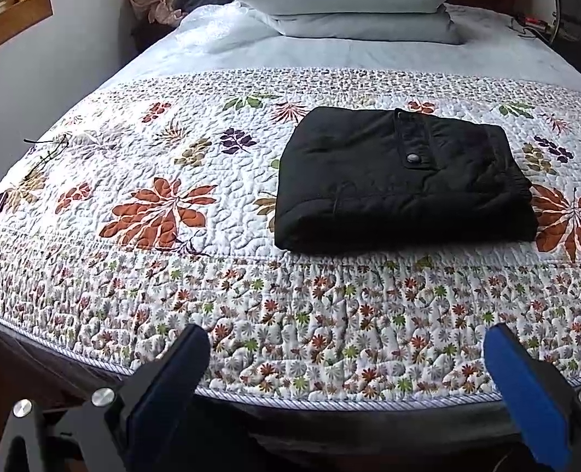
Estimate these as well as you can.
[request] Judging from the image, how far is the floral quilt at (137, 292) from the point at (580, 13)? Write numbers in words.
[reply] one thousand nine hundred eight millimetres
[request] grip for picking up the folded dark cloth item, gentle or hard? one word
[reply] Gentle
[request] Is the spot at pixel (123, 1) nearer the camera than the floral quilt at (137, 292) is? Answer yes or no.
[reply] no
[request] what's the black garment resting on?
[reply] a floral quilt
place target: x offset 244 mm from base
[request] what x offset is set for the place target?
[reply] The place target x offset is 244 mm from base.
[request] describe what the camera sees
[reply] A folded black garment lies on a floral quilt spread over a bed, with pale bedding at the far end and dark gripper fingers at the bottom edges.
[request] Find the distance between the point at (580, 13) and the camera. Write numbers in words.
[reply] eight hundred forty-two millimetres
